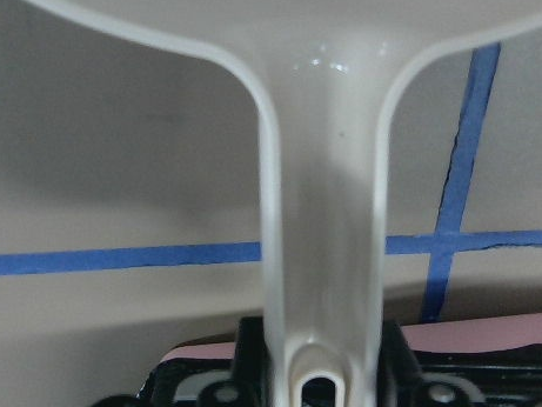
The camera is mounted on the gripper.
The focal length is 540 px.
the dustpan handle at (322, 232) z distance from camera: 15 cm
the surface at (477, 52) distance from viewpoint: 19 cm
nearer to lens (the surface at (388, 219) / the surface at (4, 89)): the surface at (4, 89)
the surface at (59, 271) observed depth: 21 cm
estimated depth of the surface at (271, 268): 14 cm
the surface at (118, 59) or the surface at (369, 191) nearer camera: the surface at (369, 191)
distance between the surface at (388, 219) and the dustpan handle at (322, 232): 7 cm
